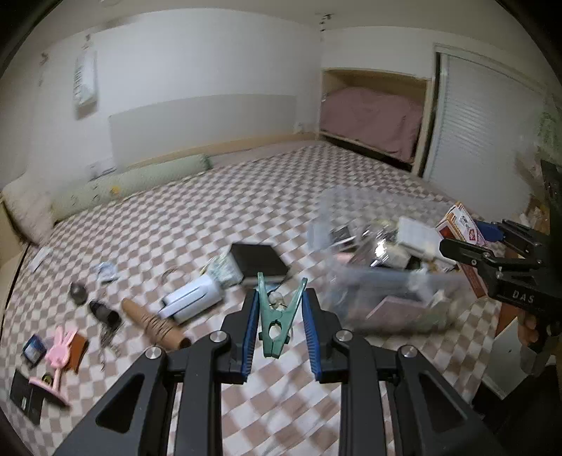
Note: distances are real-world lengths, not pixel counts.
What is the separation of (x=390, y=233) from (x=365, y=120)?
3.606 ft

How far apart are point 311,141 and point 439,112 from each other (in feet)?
2.993

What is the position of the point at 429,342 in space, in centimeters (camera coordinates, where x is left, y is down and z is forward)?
(-32.1, 21.6, 34.1)

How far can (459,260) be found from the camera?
0.439 ft

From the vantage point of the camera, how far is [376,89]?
118.9 cm

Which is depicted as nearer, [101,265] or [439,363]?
[439,363]

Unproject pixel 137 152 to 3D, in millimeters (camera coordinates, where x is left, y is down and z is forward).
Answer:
(729, -457, 870)

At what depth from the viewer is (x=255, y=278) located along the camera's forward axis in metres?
0.451

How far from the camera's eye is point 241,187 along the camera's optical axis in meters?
0.893

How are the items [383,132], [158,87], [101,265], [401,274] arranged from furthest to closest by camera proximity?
[383,132] → [158,87] → [101,265] → [401,274]

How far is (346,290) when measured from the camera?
0.300 metres

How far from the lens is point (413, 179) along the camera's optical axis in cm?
98.3

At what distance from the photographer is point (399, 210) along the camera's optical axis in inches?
17.56

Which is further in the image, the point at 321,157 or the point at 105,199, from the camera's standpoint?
the point at 321,157

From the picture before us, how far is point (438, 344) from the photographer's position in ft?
1.081

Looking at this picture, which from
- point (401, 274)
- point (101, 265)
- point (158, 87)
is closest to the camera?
point (401, 274)

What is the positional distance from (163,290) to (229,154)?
96.7 centimetres

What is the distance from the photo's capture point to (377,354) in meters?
0.068

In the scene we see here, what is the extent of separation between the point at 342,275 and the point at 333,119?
1.440 meters

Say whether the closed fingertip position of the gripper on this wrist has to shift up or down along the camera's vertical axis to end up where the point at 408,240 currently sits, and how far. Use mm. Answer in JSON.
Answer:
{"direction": "up", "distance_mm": 36}

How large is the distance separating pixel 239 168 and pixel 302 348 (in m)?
0.927

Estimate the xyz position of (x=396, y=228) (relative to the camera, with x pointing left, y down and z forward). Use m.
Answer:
(-0.252, -0.027, 0.412)

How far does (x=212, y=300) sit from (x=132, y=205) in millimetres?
668

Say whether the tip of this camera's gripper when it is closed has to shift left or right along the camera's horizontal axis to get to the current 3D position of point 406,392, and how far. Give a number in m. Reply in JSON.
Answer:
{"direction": "right", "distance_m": 0.040}

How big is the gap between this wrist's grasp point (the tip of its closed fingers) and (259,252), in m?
0.373

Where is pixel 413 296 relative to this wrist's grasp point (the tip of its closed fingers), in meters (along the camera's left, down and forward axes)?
(-0.215, 0.053, 0.158)

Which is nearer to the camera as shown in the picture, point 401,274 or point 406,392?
point 406,392
